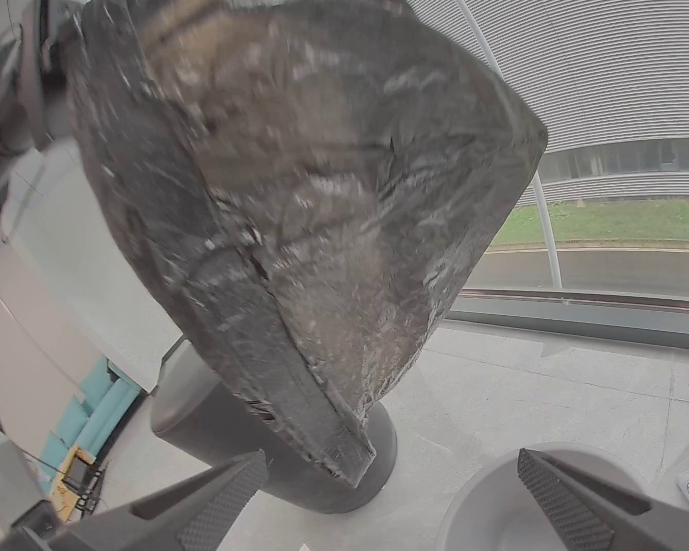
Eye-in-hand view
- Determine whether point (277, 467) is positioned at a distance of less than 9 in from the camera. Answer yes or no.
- No
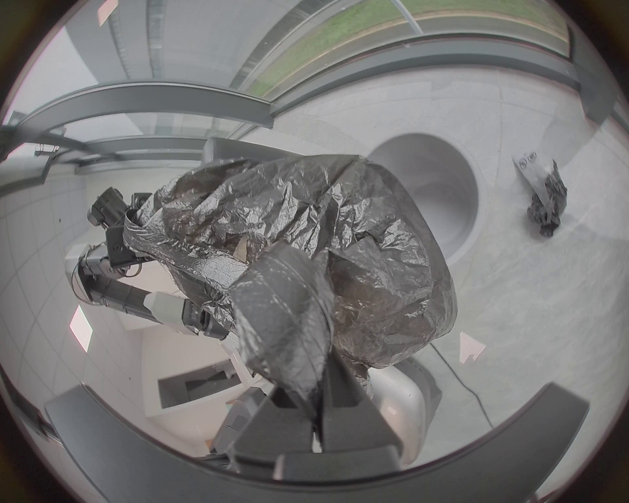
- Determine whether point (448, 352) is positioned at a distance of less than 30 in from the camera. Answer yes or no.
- Yes
